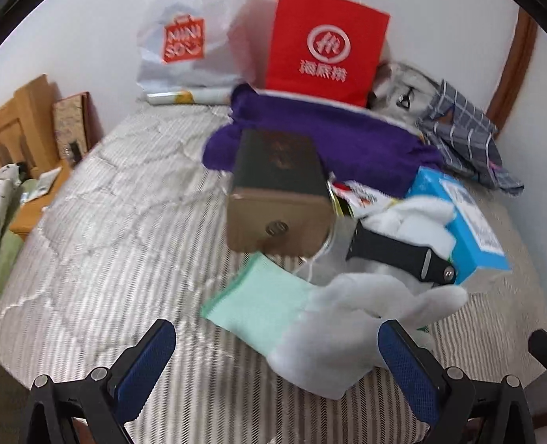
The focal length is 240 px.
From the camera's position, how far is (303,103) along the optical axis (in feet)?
1.365

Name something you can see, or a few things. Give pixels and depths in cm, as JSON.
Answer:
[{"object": "white sock", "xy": [345, 326], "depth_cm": 13.3}, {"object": "desk", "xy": [84, 255], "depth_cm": 18.5}]

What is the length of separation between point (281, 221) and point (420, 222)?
0.107 metres

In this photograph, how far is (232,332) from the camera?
157mm

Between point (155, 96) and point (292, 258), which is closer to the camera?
point (292, 258)

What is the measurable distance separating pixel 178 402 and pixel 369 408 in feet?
0.459

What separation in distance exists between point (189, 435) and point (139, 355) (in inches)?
3.86

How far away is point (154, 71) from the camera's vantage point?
0.384 m

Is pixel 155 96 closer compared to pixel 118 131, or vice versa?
pixel 118 131

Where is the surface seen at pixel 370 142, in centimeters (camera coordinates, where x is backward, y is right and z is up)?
(-40.6, 17.6, 15.1)

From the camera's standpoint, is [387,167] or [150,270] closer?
[150,270]

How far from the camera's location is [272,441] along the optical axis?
0.111 metres

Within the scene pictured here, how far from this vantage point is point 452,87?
38.1 centimetres

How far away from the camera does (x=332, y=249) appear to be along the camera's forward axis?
0.216 meters

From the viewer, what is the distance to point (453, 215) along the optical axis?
152mm

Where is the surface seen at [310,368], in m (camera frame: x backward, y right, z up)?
(-0.130, 0.023, -0.091)

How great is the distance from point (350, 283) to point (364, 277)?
0.44 inches

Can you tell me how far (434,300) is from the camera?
4.99 inches
